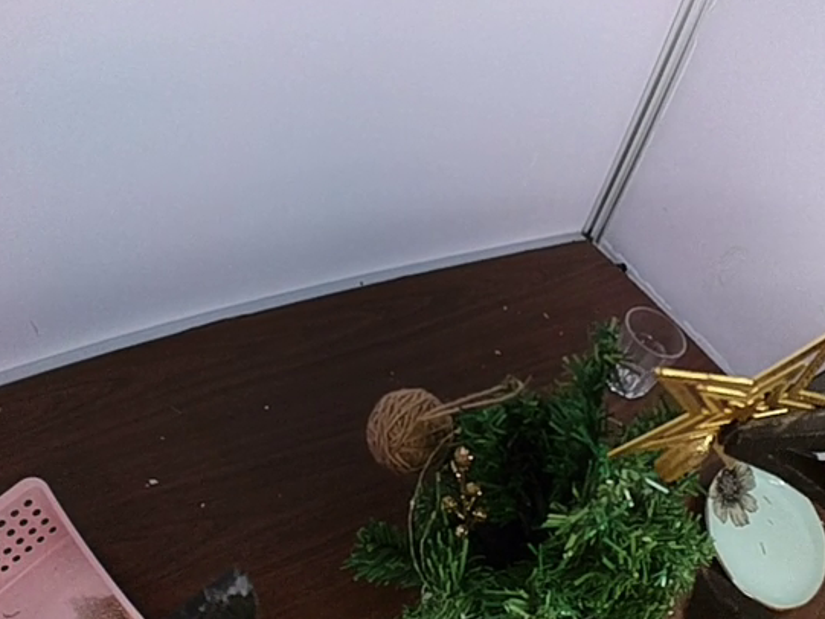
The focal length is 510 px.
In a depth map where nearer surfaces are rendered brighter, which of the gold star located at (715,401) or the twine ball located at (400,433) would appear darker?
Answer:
the twine ball
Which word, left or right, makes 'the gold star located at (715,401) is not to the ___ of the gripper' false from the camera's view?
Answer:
right
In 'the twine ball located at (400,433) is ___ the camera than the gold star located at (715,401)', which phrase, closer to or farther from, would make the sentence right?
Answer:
farther from
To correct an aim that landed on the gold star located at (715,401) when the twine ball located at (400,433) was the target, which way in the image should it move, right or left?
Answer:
left
